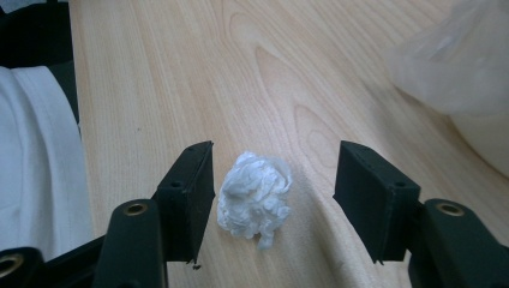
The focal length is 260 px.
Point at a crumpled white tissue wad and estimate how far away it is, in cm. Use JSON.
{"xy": [255, 195], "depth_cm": 12.2}
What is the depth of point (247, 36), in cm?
19.2
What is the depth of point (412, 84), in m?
0.16
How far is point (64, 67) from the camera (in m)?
0.24
